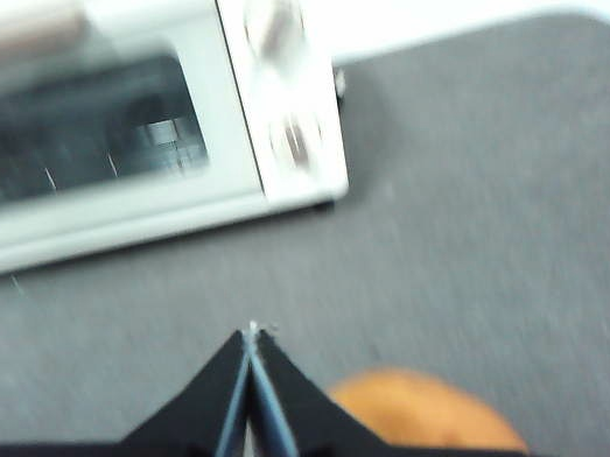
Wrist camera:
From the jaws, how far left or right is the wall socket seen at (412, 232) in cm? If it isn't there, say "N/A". N/A
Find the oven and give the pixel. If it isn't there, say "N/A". (104, 126)
